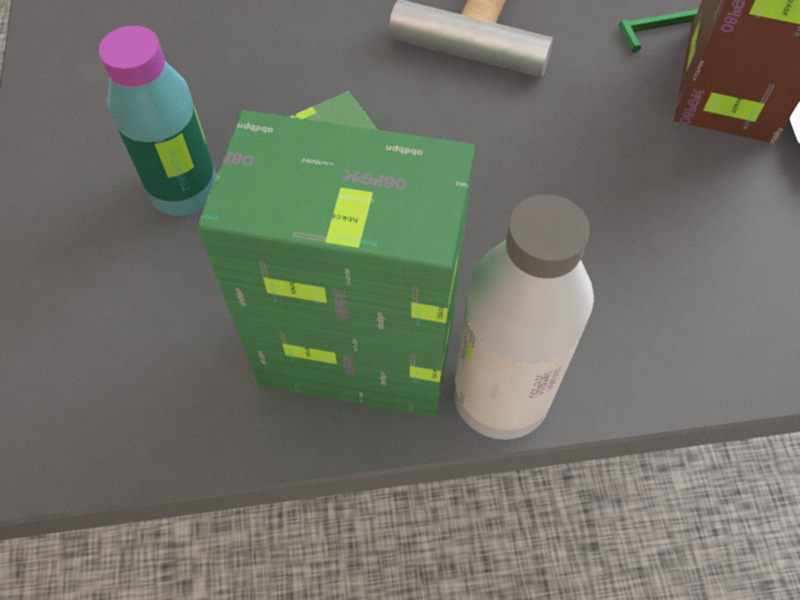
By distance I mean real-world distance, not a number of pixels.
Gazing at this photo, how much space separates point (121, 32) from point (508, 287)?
247 millimetres

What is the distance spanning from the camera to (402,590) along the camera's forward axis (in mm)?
1037

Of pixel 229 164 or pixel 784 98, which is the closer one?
pixel 229 164

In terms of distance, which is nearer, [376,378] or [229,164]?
[229,164]

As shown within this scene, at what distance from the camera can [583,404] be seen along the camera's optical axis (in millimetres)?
443

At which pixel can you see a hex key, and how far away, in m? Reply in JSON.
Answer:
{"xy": [651, 24], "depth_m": 0.578}

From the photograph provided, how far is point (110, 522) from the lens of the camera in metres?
0.434

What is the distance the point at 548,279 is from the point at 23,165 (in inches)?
14.77

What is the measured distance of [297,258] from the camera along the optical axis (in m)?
0.318

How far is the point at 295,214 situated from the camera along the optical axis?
31.4 centimetres

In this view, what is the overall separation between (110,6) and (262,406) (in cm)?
34.2

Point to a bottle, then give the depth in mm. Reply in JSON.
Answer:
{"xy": [523, 319], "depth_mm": 326}

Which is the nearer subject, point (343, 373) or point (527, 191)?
point (343, 373)

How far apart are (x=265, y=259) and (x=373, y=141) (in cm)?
6.5

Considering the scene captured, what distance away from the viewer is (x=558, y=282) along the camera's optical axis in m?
0.315

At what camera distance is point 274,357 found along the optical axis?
0.408m

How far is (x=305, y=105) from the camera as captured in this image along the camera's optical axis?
548 mm

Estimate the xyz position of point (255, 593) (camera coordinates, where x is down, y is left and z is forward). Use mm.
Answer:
(375, 185, 1035)

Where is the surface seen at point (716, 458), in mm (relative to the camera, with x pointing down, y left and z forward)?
(220, -439, 1122)
